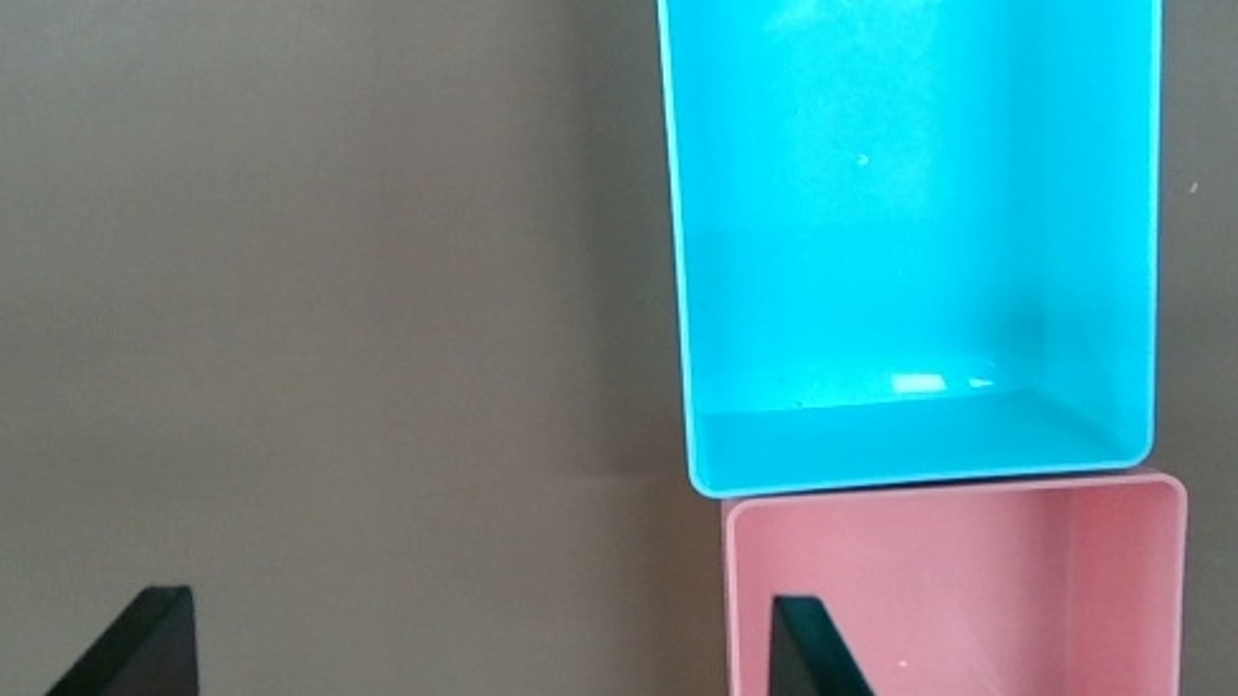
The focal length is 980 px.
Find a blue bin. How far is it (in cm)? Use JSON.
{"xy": [912, 29], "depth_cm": 56.9}
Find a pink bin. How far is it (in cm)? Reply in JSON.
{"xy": [1001, 608], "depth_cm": 62.5}
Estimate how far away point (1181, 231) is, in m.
0.583
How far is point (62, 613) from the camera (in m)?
0.645
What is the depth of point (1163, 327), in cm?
59.3
